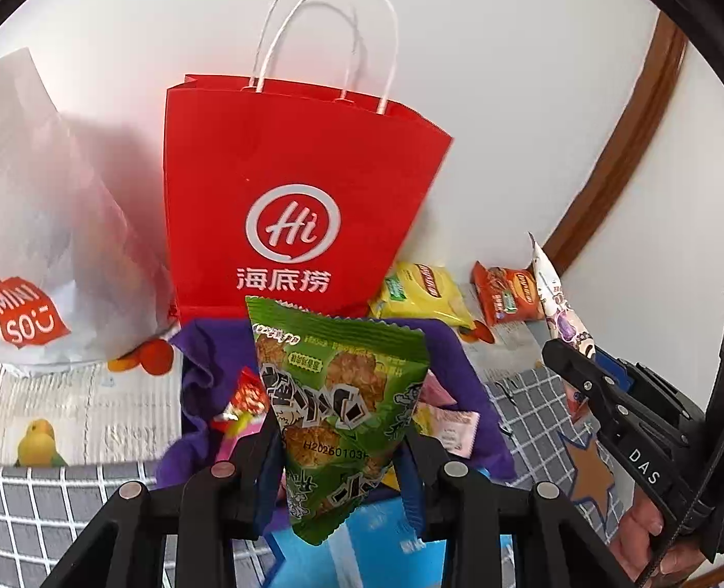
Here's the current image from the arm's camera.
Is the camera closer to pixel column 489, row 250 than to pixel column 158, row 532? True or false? false
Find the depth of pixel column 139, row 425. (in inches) about 9 inches
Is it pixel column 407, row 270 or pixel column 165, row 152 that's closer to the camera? pixel column 165, row 152
